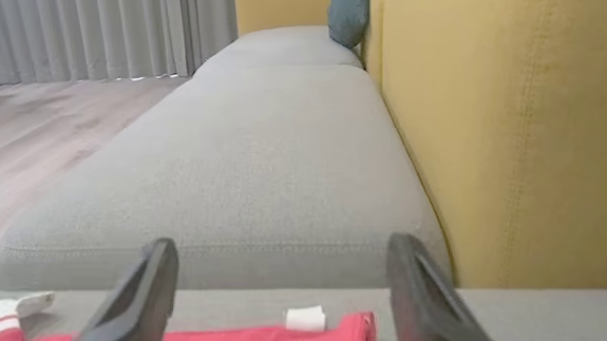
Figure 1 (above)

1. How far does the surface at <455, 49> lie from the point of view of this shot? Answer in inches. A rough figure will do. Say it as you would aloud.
twenty-five inches
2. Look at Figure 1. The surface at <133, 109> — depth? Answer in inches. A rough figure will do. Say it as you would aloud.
one hundred ten inches
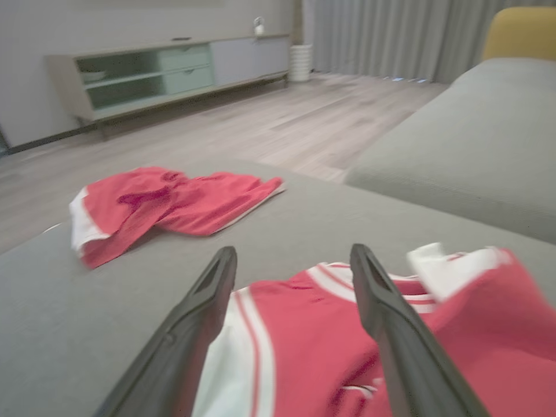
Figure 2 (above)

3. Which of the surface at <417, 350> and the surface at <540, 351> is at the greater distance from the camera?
the surface at <540, 351>
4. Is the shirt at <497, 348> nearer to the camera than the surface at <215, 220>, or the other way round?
the shirt at <497, 348>
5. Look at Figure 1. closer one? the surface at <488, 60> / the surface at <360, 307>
the surface at <360, 307>
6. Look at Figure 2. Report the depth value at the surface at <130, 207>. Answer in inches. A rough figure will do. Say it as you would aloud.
fourteen inches
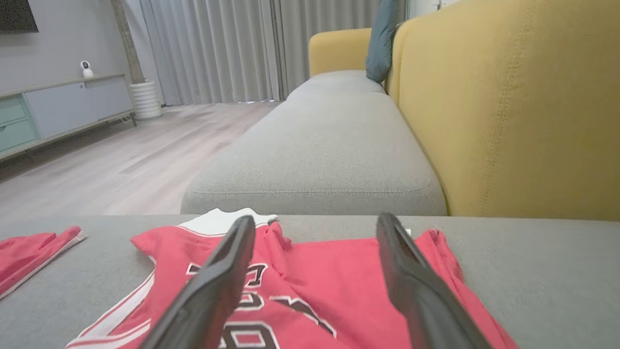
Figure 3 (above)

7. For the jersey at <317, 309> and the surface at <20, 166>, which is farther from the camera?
the surface at <20, 166>
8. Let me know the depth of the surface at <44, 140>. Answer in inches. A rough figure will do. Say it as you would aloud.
eighty-two inches
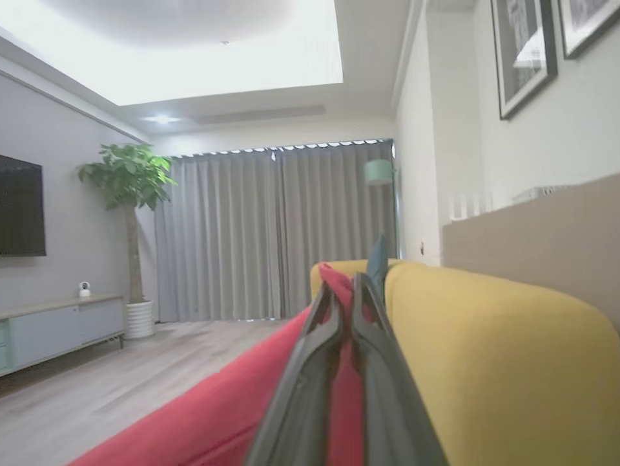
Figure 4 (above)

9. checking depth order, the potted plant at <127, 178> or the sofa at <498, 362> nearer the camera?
the sofa
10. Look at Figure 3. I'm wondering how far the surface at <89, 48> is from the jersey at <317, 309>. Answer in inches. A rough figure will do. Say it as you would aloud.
one hundred forty-three inches
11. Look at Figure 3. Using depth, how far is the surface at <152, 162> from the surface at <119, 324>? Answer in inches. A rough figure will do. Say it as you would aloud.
seventy-four inches
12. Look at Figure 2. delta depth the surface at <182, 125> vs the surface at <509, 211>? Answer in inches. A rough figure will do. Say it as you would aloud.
sixty-six inches
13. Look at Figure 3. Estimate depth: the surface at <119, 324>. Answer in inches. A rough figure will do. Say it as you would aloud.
ten inches
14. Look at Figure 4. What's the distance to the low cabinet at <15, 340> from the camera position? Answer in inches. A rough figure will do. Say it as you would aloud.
eighty-two inches
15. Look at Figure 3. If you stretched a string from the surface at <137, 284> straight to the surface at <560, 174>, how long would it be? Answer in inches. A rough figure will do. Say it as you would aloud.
twenty-three inches
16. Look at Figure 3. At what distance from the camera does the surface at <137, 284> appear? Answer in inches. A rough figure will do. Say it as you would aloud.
twelve inches
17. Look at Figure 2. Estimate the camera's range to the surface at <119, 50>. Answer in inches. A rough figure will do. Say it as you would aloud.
seventy-two inches
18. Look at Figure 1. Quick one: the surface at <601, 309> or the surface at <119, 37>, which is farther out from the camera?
the surface at <119, 37>
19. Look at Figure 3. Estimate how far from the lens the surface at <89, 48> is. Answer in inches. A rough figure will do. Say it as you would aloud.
one hundred fifteen inches
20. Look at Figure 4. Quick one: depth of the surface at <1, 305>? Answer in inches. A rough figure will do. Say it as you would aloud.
ninety-four inches
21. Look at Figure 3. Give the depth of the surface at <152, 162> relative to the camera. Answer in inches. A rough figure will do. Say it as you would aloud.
seventy-five inches
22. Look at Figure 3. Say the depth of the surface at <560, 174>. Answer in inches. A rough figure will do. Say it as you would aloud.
seventeen inches
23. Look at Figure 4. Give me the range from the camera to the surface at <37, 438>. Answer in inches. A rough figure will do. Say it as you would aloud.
fifty-seven inches
